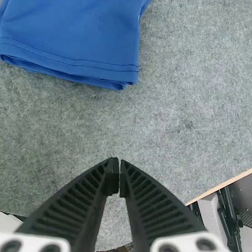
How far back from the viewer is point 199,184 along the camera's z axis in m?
0.33

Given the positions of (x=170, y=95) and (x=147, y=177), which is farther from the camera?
(x=170, y=95)

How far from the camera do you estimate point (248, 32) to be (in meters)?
0.35

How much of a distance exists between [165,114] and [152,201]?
0.22 meters

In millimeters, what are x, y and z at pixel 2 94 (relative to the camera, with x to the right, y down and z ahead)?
(-126, -32, 246)

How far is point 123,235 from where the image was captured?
0.28m

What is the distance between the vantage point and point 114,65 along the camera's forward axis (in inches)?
10.00

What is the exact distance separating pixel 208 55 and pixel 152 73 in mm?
91

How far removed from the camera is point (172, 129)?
0.32 meters

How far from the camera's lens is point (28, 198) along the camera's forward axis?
0.26m

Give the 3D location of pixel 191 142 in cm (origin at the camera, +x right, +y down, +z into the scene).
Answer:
(9.0, 2.2, 32.7)

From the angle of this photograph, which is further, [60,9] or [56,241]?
[60,9]

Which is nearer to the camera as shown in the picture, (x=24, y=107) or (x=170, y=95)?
(x=24, y=107)

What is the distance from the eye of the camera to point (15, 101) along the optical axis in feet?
0.82

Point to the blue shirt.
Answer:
[72, 36]

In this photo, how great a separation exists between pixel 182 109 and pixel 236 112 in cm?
9.2

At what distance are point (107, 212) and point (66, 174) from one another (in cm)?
6.3

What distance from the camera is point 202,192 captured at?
336 millimetres
